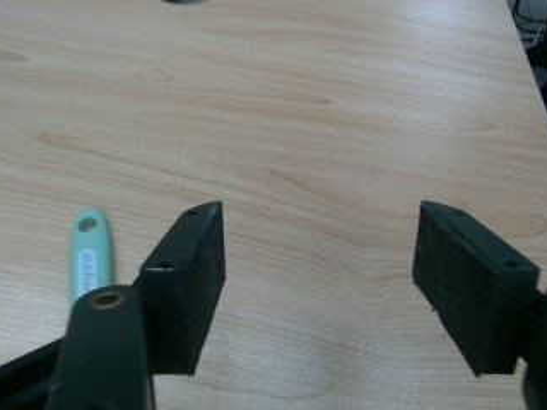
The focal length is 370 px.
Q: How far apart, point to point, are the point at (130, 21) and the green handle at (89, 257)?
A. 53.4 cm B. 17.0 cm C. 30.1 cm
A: B
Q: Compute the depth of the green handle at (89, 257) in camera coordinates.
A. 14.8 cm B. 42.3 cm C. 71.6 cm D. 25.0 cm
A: A
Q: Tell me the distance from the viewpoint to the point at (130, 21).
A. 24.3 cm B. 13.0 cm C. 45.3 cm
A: A
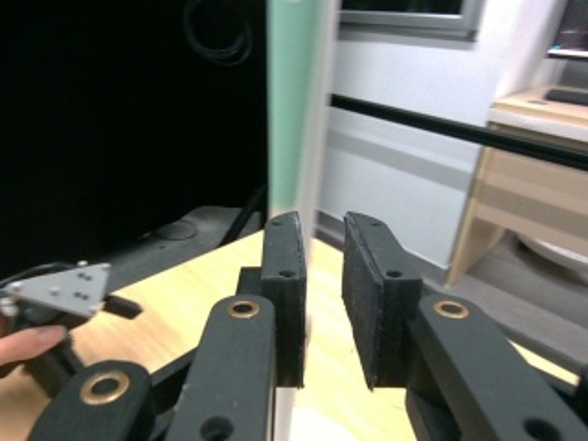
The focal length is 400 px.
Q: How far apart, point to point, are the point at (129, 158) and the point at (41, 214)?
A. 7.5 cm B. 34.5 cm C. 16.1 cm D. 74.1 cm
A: B
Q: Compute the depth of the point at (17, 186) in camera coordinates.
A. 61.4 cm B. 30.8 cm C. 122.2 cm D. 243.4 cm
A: C
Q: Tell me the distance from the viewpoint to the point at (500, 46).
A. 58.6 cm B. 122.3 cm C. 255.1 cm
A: B
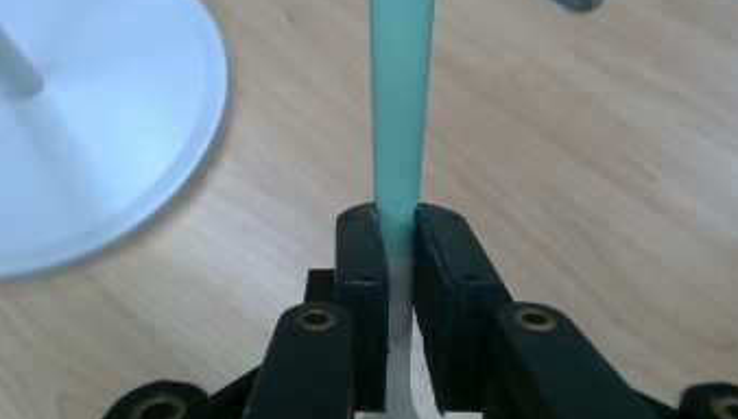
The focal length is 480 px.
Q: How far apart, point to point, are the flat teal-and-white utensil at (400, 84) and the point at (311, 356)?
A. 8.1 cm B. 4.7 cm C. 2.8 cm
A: B
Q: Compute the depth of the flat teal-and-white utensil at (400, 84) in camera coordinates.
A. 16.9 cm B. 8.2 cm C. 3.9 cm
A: B
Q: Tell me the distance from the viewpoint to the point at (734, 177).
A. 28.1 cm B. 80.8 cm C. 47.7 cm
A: A
